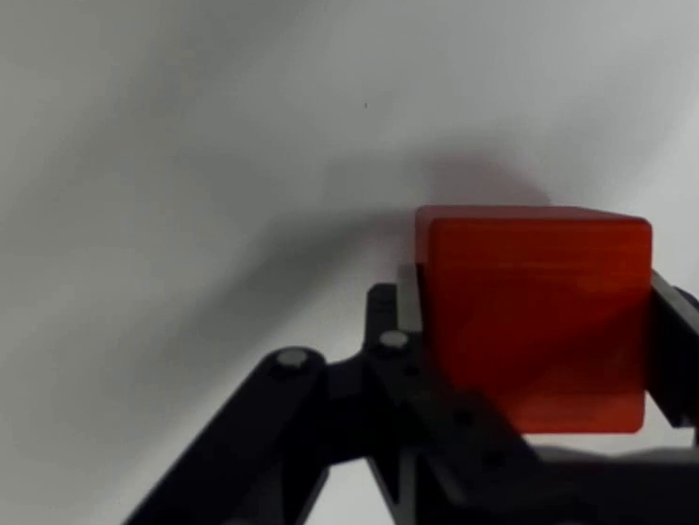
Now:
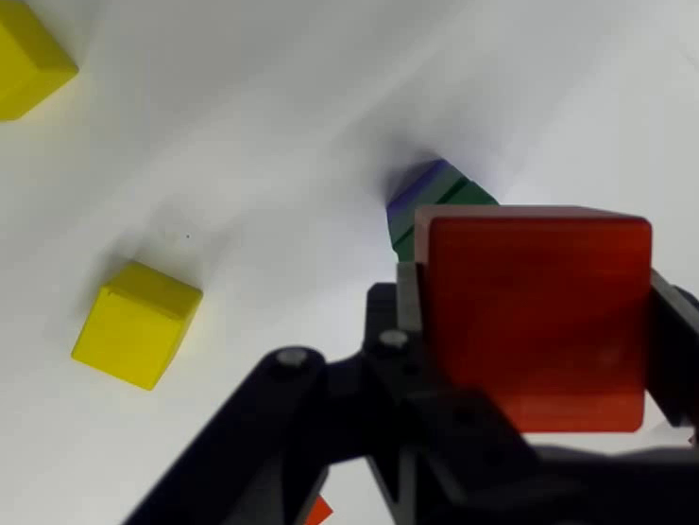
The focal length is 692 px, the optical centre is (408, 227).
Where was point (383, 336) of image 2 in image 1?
on the gripper
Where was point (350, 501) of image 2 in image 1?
out of view
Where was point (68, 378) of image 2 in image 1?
out of view
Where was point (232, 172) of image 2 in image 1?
out of view
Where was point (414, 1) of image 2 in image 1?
hidden
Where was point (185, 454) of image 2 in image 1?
on the gripper
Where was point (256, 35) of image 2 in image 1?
hidden
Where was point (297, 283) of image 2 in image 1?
out of view
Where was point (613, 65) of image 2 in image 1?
out of view
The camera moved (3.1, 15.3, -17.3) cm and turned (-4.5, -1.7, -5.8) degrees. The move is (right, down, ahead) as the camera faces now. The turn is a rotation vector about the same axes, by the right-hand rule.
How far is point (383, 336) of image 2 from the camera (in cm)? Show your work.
In image 1: it moves with the camera, so can't triangulate
Depth ~ 12.9 cm
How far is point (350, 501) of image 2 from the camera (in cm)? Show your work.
In image 1: out of view, so can't triangulate
Depth ~ 46.3 cm
